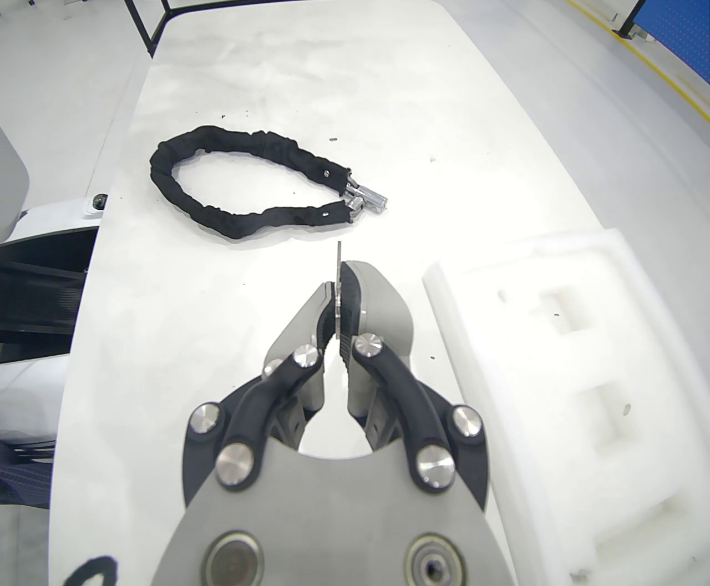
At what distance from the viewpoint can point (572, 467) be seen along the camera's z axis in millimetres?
175

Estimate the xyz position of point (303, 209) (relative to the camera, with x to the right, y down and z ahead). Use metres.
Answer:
(-0.041, -0.078, 0.286)

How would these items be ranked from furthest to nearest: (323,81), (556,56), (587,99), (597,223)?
(556,56), (587,99), (323,81), (597,223)

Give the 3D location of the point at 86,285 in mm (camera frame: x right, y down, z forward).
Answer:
(-263, 3, 267)

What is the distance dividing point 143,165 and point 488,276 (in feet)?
1.410

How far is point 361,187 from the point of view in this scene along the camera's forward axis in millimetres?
303

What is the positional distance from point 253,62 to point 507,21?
2779 millimetres

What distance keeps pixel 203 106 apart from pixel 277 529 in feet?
1.637

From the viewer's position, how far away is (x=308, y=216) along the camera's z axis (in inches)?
11.17

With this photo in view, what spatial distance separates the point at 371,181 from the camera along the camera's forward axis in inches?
12.92

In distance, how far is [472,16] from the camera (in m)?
1.995

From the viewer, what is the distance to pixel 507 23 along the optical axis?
6.389 feet

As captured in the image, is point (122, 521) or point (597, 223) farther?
point (597, 223)

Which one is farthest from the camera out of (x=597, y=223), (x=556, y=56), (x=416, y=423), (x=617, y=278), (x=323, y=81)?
(x=556, y=56)

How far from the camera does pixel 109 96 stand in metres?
1.564

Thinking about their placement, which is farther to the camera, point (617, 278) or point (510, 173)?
point (510, 173)

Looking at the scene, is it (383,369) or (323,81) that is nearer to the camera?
(383,369)

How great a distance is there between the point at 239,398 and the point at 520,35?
118.15 inches

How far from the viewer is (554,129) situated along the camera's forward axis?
4.467 ft

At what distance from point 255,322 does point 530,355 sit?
0.790 feet

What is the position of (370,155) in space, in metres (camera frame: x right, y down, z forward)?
(0.038, -0.167, 0.347)

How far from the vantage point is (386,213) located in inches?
12.12

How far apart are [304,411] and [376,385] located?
24 millimetres
